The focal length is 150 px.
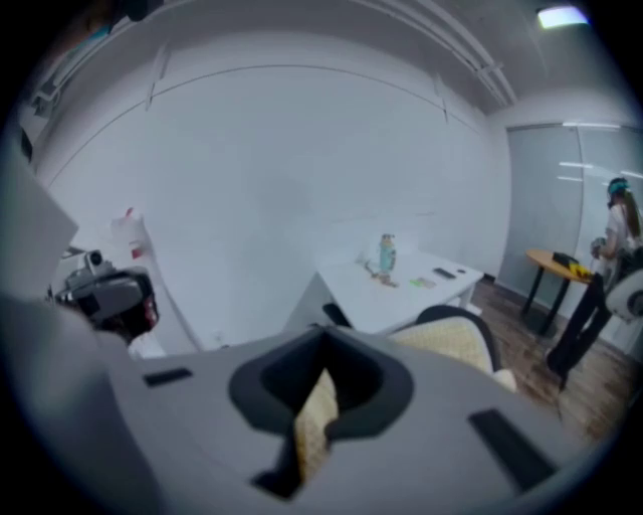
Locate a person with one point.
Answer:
(615, 237)

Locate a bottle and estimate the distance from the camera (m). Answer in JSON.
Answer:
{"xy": [388, 253], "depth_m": 0.896}

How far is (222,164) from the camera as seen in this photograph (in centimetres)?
69.5

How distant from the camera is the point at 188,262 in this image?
77.2 cm

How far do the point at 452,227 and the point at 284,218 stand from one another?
163.4 cm

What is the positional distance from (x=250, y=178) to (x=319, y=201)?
0.433 meters

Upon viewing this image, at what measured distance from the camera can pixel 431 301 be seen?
0.577 metres

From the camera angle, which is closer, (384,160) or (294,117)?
(294,117)

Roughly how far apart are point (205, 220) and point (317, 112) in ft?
3.143

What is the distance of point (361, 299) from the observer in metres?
0.674

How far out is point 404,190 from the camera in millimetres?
1038

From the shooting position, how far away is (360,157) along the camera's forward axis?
2.918 feet

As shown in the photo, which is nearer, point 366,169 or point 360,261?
point 366,169

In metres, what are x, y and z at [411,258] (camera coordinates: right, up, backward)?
(0.660, -0.038, -1.059)

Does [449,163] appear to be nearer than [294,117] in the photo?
No

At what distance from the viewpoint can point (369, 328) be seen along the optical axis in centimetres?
50.6

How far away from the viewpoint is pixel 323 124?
0.772m

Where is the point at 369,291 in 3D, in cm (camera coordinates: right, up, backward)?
(22.2, -19.1, -72.5)

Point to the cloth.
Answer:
(313,419)

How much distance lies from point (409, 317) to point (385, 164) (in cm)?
98.7
